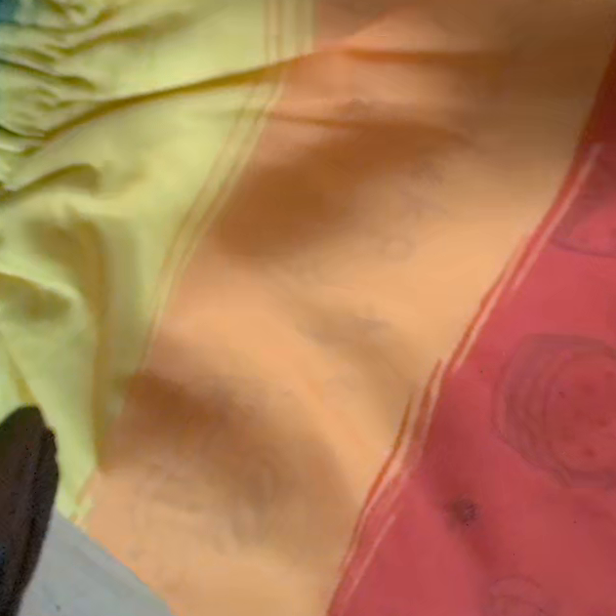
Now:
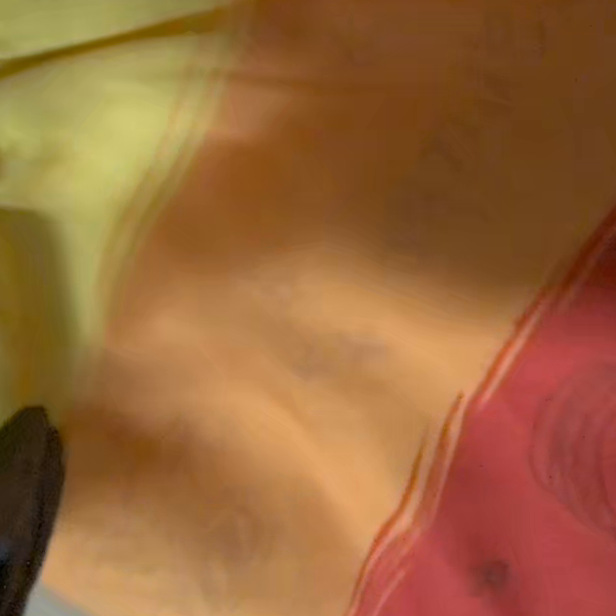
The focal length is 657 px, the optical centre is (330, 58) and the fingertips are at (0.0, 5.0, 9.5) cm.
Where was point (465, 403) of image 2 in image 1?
[443, 369]
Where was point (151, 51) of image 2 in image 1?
[214, 96]
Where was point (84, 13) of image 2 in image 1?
[168, 67]
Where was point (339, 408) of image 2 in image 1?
[347, 373]
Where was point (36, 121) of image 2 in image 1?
[126, 147]
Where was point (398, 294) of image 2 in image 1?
[393, 280]
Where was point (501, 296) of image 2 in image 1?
[469, 281]
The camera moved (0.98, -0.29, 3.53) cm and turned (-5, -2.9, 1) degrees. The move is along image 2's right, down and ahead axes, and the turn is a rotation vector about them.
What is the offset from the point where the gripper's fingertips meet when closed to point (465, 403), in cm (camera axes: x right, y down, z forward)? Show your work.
Same point in image 1: (443, 369)
Lens distortion: small
Corrected for the turn = (443, 369) rotated by (5, 2.9, -1) degrees = (478, 302)
Disparity in y = 302 - 403 = -101 px
Pixels from centre = 302 - 58 = 244 px
Depth = (focal length · move down - pixels from centre · move ahead) / disparity = (657 · (-0.29) - 244 · 3.53) / (-101) = (-190.53 - 861.32) / (-101) = -1051.85 / (-101) = 10.4 cm
Right of the camera ≈ 2.1 cm
Down from the camera ≈ 5.1 cm
Offset = (right, down, depth) - fingertips = (2.1, 5.1, 10.4) - (0.0, 5.0, 9.5) = (2.1, 0.1, 0.9) cm
Would closing now pinch that exact spot? maybe
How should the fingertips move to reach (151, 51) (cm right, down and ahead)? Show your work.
Same point in image 1: (214, 96)
Lens distortion: small
Corrected for the turn = (214, 96) rotated by (5, 2.9, -1) degrees = (248, 40)
Disparity in x = 248 - 151 = 97 px
Pixels from centre = 248 - 330 = -82 px
Depth = (focal length · move right - pixels from centre · move ahead) / disparity = (657 · 0.98 - (-82) · 3.53) / 97 = (643.86 - (-289.46)) / 97 = 933.32 / 97 = 9.6 cm
Right of the camera = (x - centre x) · depth / focal length = (151 - 330) · 9.6 / 657 = -2.6 cm
Down from the camera = (y - centre y) · depth / focal length = (51 - 58) · 9.6 / 657 = -0.1 cm
Offset = (right, down, depth) - fingertips = (-2.6, -0.1, 9.6) - (0.0, 5.0, 9.5) = (-2.6, -5.1, 0.1) cm
Would closing now pinch that exact spot? no
